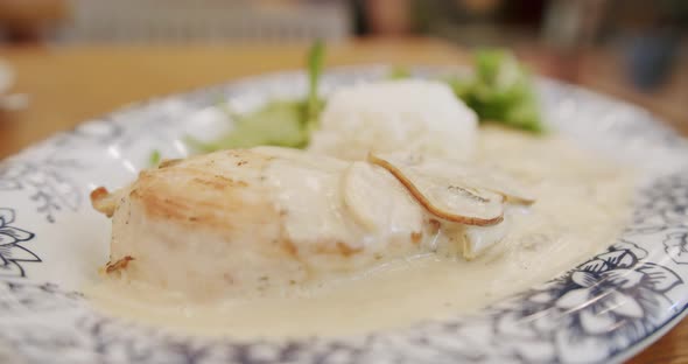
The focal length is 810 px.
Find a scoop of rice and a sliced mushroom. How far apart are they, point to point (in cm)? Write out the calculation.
Scoop of rice: pixel (395, 120), depth ~ 37.4 cm
Sliced mushroom: pixel (447, 195), depth ~ 26.1 cm
Gap across the image ~ 3.4 cm
Depth gap = 37.4 - 26.1 = 11.3 cm
Total distance = sqrt(gap across the image**2 + depth gap**2) = sqrt(3.4**2 + 11.3**2) = 11.8 cm
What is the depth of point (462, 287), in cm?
24.6
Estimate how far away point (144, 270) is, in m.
0.243
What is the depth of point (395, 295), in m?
0.243
